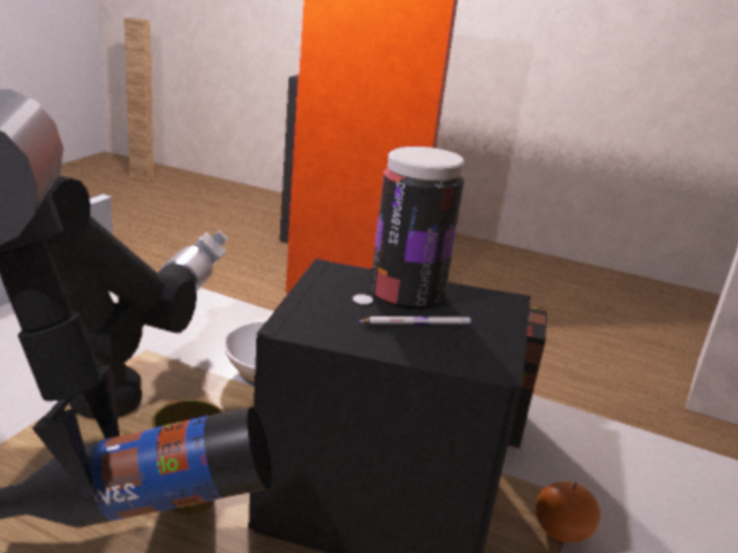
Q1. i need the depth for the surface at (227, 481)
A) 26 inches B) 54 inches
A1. A) 26 inches

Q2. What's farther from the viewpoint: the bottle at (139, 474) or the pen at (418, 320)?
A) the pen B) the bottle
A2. A) the pen

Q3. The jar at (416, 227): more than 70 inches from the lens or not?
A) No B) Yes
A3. A) No

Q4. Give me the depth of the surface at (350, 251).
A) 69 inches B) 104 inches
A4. B) 104 inches

